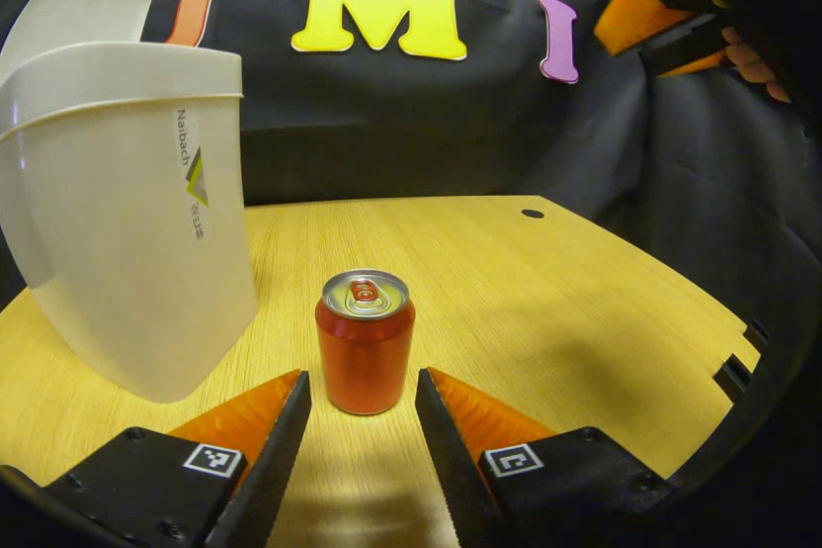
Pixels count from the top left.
camera proximity the counter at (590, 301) vs the pop can ... The pop can
grip width for the pop can ... 2.0 inches
camera range to the garbage bin ... 5.2 inches
